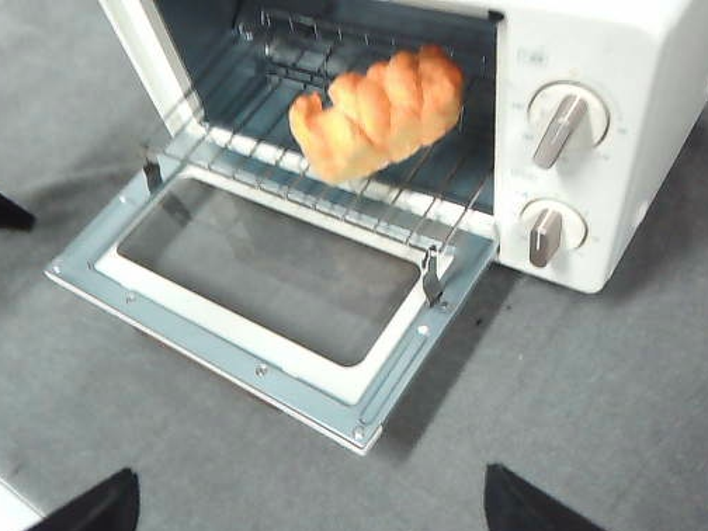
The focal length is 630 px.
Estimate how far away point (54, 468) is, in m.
0.44
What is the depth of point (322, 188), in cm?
47.1
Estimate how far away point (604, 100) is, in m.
0.27
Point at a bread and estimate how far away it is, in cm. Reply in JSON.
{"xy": [398, 108], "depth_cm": 36.7}
